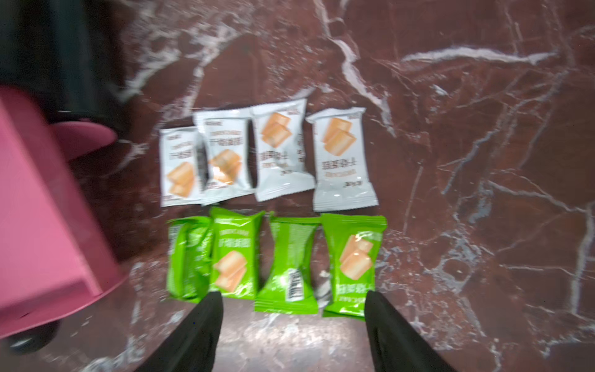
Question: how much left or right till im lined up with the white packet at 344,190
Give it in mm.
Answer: right: 45 millimetres

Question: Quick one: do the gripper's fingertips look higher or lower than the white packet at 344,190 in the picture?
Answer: lower

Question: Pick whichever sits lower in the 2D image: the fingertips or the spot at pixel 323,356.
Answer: the spot at pixel 323,356

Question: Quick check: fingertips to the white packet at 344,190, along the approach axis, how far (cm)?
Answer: 10.3 centimetres

